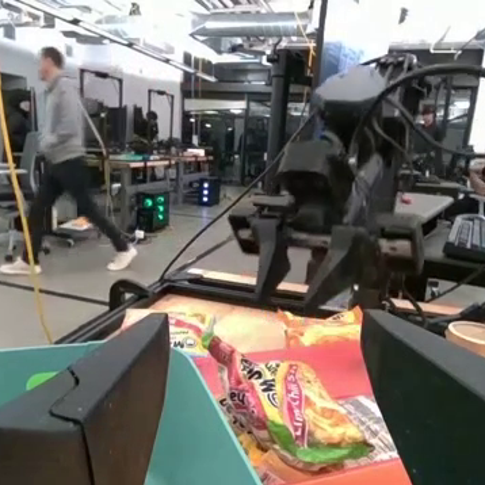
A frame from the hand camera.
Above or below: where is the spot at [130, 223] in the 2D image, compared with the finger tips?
Above.
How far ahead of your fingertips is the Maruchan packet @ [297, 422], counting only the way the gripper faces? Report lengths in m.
About 0.163 m.
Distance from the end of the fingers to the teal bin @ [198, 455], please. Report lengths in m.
About 0.224 m.
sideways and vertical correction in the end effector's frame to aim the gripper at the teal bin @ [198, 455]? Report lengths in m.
Left by 0.026 m, then down by 0.177 m.
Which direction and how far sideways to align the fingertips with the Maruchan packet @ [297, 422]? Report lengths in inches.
Right by 1.8 in.
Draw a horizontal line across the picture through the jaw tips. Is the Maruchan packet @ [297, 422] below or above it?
Below.
